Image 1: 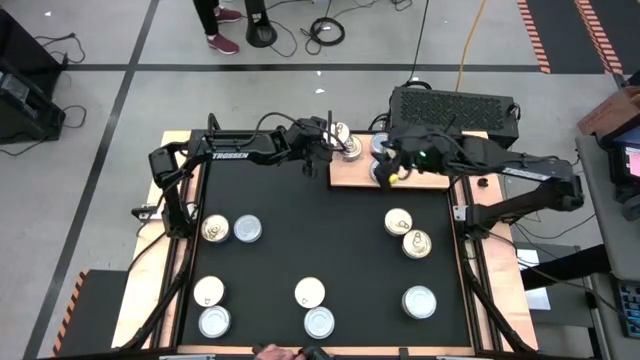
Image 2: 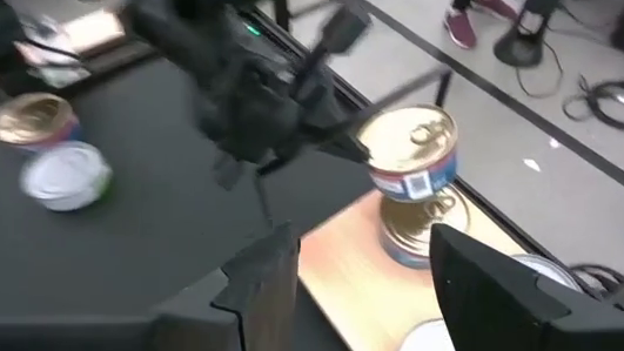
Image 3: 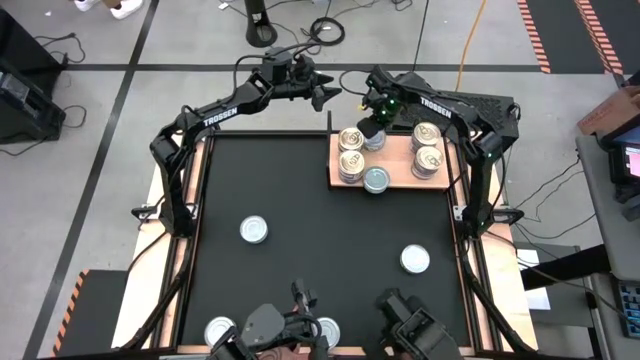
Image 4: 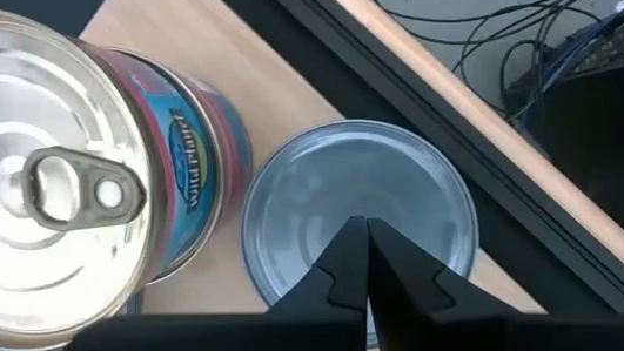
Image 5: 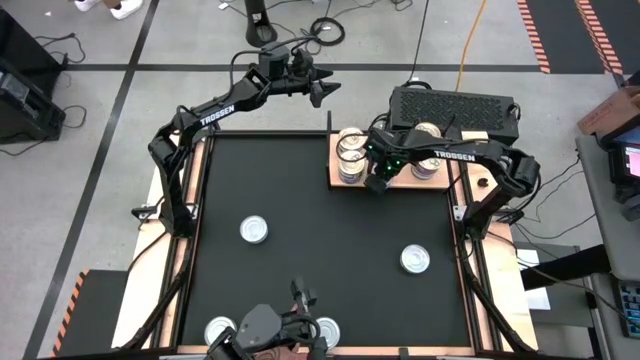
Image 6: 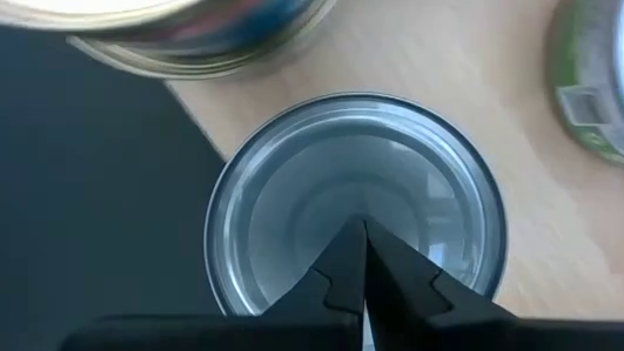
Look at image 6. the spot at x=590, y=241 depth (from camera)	0.134 m
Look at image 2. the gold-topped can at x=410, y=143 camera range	0.330 m
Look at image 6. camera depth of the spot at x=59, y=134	0.176 m
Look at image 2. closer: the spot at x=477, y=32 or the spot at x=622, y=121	the spot at x=622, y=121
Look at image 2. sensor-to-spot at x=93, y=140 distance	0.540 m
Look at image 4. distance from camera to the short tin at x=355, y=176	0.134 m
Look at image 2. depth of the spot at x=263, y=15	0.672 m
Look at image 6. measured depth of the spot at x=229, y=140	0.131 m
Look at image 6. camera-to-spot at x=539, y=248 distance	0.135 m
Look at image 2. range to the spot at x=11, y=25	0.500 m
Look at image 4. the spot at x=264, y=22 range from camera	0.181 m
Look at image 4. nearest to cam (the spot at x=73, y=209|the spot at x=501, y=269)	the spot at x=73, y=209
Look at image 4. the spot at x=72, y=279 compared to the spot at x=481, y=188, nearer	the spot at x=72, y=279
